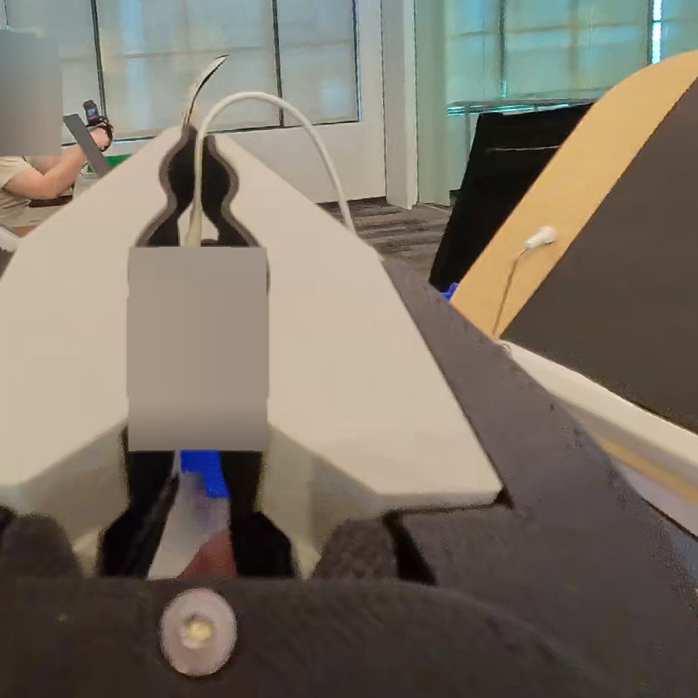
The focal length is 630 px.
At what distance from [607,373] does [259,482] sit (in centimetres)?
27.6

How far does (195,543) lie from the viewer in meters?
0.489

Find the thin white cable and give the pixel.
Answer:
[260, 95]

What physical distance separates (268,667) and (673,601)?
37 millimetres

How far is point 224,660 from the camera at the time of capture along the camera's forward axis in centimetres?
5.6

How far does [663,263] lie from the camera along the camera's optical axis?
1.122ft

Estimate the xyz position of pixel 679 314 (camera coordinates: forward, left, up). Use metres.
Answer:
(0.324, -0.136, 0.022)

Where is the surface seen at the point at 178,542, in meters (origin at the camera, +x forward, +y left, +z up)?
(0.487, 0.132, -0.135)

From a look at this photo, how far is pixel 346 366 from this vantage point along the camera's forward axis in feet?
0.271

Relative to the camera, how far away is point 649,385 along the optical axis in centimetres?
31.5

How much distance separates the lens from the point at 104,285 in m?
0.084

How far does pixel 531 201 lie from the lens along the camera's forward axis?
42.3cm

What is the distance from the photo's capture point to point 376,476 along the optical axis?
0.239 ft

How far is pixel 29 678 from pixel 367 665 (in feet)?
0.084
